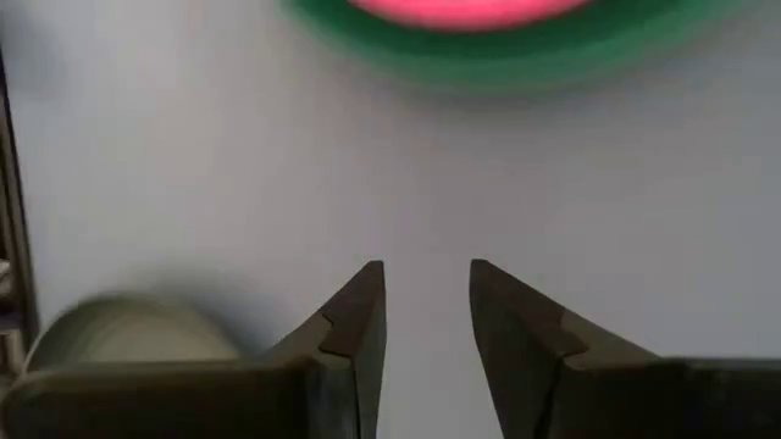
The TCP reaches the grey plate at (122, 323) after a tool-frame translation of 0.158 m to the left, 0.073 m down and 0.087 m forward.
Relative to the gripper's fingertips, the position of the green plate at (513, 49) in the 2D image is higher.
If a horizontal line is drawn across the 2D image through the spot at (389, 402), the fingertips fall above it.
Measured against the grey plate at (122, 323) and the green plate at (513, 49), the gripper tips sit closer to the green plate.
